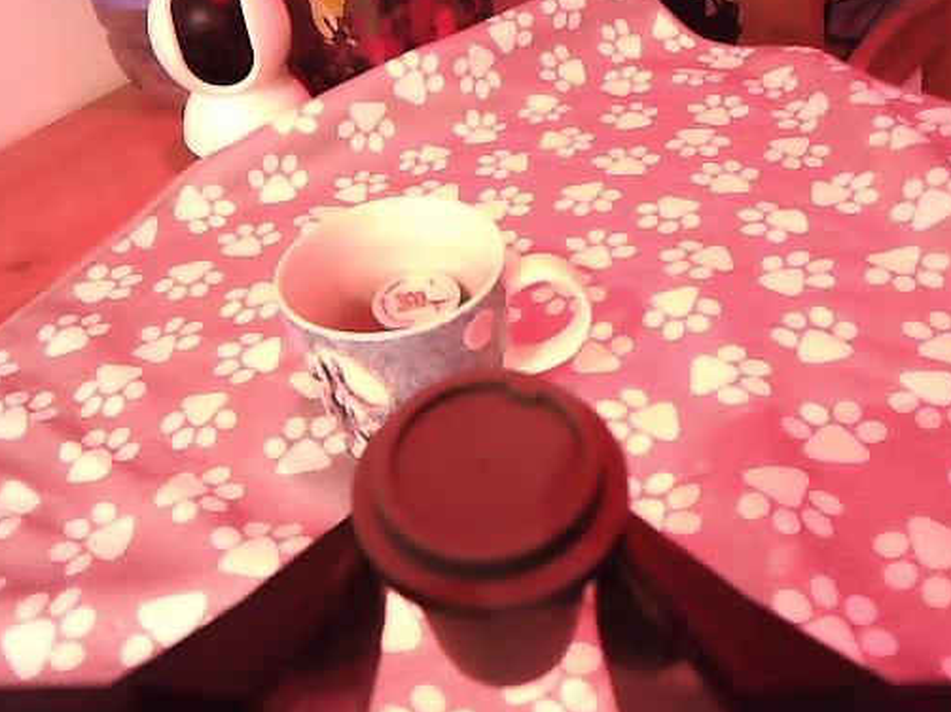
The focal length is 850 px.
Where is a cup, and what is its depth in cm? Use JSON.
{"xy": [427, 266], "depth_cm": 34.3}
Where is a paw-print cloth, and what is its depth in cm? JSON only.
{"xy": [806, 241], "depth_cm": 40.0}
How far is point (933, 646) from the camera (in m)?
0.25
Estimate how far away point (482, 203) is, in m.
0.47
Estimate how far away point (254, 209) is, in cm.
49.3
